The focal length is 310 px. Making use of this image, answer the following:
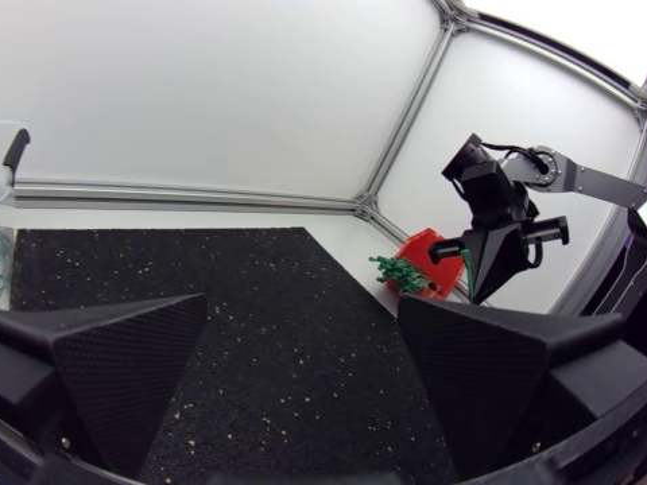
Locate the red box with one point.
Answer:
(423,244)

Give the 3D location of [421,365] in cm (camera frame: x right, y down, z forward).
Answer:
(3.3, 4.2, 9.4)

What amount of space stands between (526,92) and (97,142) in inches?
41.46

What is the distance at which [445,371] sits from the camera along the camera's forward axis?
0.080 m

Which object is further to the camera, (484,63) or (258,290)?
(484,63)

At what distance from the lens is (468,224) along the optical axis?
83.7 cm

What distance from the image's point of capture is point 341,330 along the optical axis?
47.4 centimetres

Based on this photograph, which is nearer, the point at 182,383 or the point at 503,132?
the point at 182,383

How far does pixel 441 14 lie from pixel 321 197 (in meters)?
0.734

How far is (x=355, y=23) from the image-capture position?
23.38 inches

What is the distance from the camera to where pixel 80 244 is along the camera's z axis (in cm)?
34.1

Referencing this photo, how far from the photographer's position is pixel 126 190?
0.471 m

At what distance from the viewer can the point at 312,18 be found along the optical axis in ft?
1.707

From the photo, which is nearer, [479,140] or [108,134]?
[479,140]

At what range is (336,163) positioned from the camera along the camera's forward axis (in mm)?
868

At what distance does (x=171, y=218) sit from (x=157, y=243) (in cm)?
11.1

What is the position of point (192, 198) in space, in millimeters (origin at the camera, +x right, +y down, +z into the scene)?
(-266, -87, 575)

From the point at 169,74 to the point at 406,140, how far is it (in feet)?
2.478
